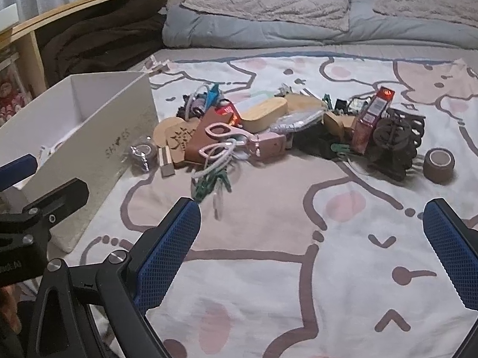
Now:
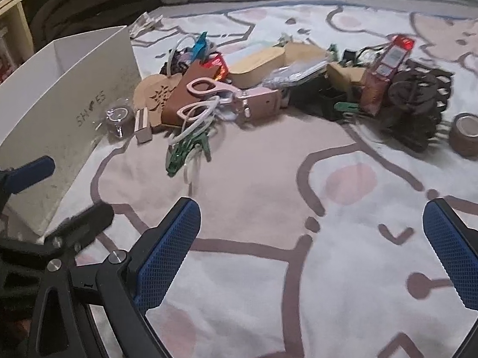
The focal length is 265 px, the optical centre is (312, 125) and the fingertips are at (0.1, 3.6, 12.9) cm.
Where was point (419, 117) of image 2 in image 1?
[397, 153]
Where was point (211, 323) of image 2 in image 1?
[244, 312]
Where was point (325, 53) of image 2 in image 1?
[321, 103]
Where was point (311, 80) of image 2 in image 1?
[311, 127]
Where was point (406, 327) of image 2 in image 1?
[395, 306]
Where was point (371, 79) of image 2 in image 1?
[359, 125]
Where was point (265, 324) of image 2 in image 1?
[288, 308]
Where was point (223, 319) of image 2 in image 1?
[254, 308]
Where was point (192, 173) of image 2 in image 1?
[217, 202]
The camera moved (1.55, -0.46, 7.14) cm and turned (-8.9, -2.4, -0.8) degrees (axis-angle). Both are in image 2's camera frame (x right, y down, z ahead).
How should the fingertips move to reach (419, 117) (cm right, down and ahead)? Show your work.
Same point in image 1: (397, 153)
Lens distortion: too large to triangulate
Depth ≈ 23.1 cm
Right of the camera ≈ 9.8 cm
Down from the camera ≈ -0.7 cm
From the fingertips = (right, down, depth) − fingertips = (9.8, -0.7, 23.1) − (0.1, 3.6, 12.9) = (9.7, -4.3, 10.2) cm
Between the fingers? no
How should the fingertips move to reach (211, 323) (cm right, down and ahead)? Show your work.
Same point in image 1: (244, 312)
Lens distortion: too large to triangulate
Depth ≈ 13.0 cm
Right of the camera ≈ -6.8 cm
Down from the camera ≈ 13.2 cm
From the fingertips = (right, down, depth) − fingertips = (-6.8, 13.2, 13.0) − (0.1, 3.6, 12.9) = (-6.9, 9.6, 0.1) cm
Between the fingers? no
